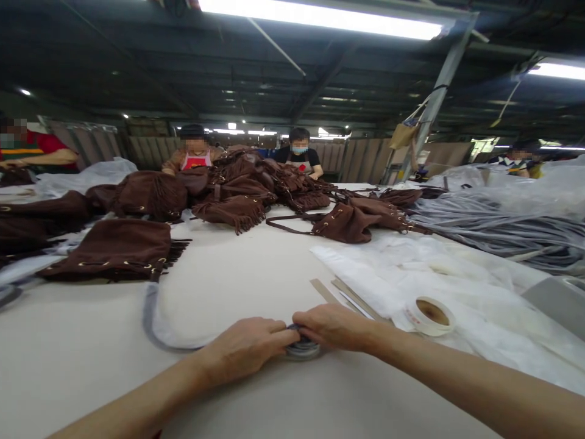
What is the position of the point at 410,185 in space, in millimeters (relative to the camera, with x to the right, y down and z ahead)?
(809, -310, 1347)

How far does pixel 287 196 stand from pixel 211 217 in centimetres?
43.0

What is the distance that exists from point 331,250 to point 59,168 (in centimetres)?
227.2

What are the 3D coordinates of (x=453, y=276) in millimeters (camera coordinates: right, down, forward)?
(378, 176, 464)

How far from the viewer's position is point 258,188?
2.720 feet

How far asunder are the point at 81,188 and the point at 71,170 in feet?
3.354

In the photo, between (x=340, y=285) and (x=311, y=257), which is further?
(x=311, y=257)

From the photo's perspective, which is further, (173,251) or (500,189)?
(500,189)

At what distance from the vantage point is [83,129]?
1.893 meters

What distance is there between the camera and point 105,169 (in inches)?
46.50

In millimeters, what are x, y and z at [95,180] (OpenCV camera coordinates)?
(-1119, -290, 1045)

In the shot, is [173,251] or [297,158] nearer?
[173,251]

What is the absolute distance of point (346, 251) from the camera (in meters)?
0.591

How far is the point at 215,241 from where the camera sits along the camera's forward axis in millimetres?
638

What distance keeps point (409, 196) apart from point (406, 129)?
666mm

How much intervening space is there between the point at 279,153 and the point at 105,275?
66.92 inches

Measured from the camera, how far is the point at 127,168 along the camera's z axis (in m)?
1.256

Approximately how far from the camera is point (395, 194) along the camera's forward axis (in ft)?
3.724

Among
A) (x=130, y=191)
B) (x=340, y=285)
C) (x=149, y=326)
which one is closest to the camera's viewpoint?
(x=149, y=326)

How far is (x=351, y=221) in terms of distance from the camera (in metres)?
0.690

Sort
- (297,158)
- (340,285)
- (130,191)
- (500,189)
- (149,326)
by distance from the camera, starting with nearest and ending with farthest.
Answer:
1. (149,326)
2. (340,285)
3. (130,191)
4. (500,189)
5. (297,158)

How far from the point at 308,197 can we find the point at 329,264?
0.568 metres

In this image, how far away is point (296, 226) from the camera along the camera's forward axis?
0.760 m
